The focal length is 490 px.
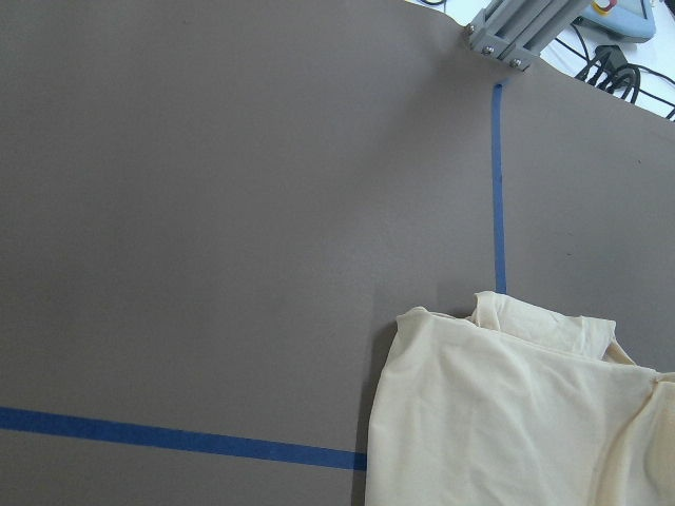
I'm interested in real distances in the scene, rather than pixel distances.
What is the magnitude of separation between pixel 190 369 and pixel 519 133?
355 millimetres

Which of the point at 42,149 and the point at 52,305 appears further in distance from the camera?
the point at 42,149

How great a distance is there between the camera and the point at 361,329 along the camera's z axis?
1.082 feet

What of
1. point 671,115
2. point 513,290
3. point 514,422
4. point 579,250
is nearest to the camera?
point 514,422

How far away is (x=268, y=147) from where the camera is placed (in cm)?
34.9

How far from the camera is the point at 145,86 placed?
32.9cm

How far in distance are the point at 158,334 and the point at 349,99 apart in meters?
0.23

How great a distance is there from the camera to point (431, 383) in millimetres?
314

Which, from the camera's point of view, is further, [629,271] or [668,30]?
[668,30]

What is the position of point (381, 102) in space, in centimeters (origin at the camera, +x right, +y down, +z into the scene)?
(3.6, -12.6, 40.4)

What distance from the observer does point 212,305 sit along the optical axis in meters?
0.30

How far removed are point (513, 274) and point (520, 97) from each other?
0.19 meters

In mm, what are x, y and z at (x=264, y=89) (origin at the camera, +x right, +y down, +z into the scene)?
(-55, -124, 364)

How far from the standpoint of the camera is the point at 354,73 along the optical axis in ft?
1.32

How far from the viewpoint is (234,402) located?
28.2 centimetres

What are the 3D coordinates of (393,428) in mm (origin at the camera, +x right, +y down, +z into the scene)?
(34, 105, 298)

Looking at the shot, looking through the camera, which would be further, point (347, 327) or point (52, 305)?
point (347, 327)

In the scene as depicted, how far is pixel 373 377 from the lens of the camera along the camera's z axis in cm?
32.2

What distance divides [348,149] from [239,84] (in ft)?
0.30

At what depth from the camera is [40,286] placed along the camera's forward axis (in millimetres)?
265

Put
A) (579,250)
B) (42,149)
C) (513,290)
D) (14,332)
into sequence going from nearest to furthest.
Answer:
1. (14,332)
2. (42,149)
3. (513,290)
4. (579,250)

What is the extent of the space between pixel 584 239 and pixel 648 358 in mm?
116

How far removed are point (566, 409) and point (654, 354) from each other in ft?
0.46
